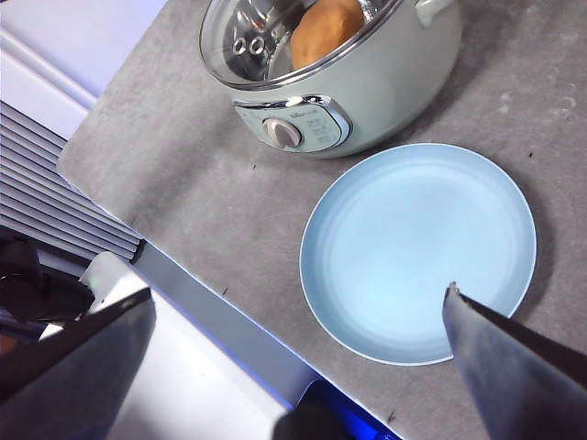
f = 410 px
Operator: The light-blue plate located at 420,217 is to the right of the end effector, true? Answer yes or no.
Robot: Yes
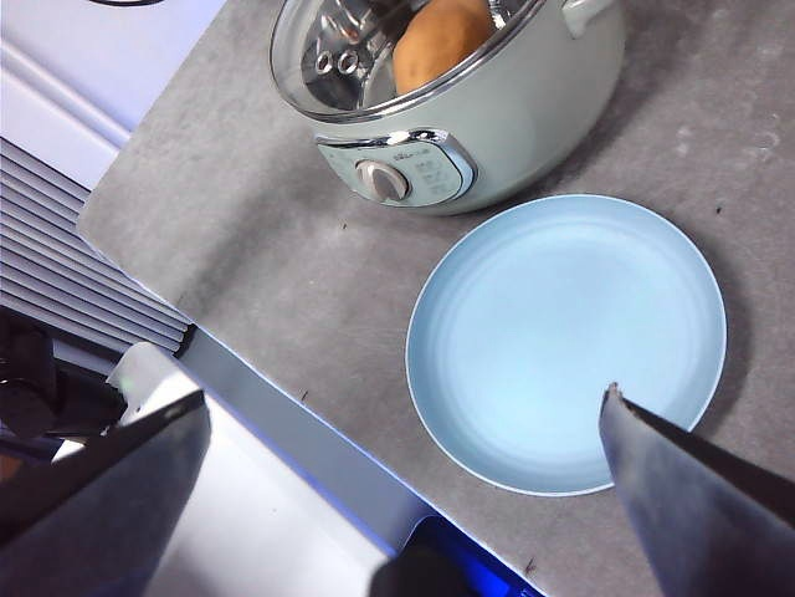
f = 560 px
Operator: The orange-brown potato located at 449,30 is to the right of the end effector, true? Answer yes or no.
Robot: Yes
